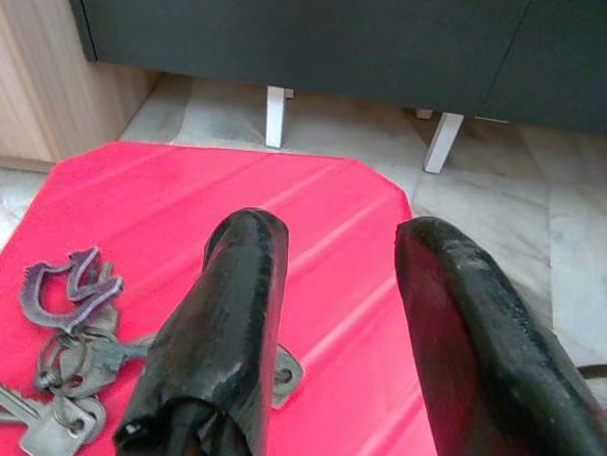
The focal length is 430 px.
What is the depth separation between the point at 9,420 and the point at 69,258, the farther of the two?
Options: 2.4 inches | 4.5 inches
2.4 inches

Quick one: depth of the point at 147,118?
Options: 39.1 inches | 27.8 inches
39.1 inches

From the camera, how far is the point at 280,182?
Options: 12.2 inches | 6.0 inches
12.2 inches

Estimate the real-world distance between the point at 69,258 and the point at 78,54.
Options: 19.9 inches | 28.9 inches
28.9 inches

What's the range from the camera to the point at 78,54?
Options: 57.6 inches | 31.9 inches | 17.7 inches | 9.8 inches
31.9 inches

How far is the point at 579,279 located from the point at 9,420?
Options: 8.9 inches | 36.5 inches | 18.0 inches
36.5 inches

